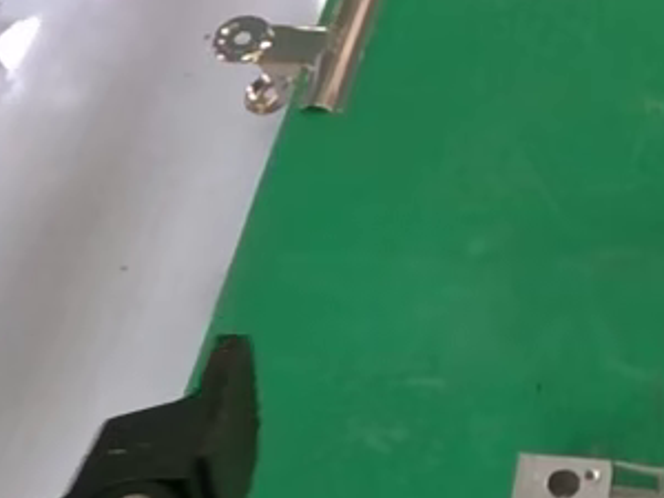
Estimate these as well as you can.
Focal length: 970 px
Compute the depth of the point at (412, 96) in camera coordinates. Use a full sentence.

The range from the camera to the point at (412, 96) is 37.7cm.

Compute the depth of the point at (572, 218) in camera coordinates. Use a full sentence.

The range from the camera to the point at (572, 218) is 32.0cm.

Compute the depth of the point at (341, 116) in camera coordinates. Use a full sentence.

The range from the camera to the point at (341, 116) is 38.1cm.

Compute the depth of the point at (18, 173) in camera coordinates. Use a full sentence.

The range from the camera to the point at (18, 173) is 59.8cm.

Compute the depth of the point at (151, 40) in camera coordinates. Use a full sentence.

The range from the camera to the point at (151, 40) is 64.9cm.

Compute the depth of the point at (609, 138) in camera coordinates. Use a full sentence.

The range from the camera to the point at (609, 138) is 33.6cm.

